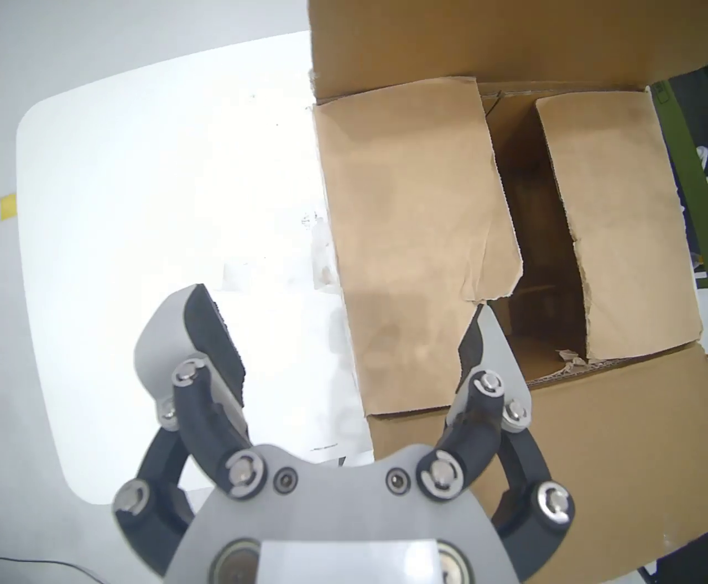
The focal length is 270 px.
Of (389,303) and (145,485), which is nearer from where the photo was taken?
(145,485)

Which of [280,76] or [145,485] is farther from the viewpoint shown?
[280,76]

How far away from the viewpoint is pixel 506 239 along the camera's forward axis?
7.30 inches

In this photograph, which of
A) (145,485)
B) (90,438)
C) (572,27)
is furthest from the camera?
(90,438)

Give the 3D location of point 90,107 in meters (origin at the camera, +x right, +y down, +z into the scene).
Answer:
(-0.366, -0.271, 0.343)

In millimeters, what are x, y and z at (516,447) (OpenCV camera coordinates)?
(50, 45, 74)

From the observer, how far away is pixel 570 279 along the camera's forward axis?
12.90 inches

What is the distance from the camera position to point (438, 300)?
182mm

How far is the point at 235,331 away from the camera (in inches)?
13.40

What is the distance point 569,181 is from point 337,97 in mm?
187

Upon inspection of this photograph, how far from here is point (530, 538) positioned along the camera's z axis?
0.181ft

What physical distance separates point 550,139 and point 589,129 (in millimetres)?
40

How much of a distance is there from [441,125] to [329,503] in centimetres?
23.1

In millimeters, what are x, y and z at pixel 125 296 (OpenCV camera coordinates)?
(-290, 1, 336)

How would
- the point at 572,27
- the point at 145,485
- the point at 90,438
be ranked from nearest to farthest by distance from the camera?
the point at 145,485 < the point at 572,27 < the point at 90,438

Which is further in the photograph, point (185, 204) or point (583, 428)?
point (185, 204)

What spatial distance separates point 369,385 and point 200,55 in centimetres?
49.7

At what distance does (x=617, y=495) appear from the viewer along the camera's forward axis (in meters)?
0.156

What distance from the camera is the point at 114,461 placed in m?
0.327

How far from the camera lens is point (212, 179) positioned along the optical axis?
34.8 cm

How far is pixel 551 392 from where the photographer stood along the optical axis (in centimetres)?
18.6

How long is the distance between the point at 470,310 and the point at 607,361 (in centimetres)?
12.9

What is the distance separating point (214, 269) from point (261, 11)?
394 mm
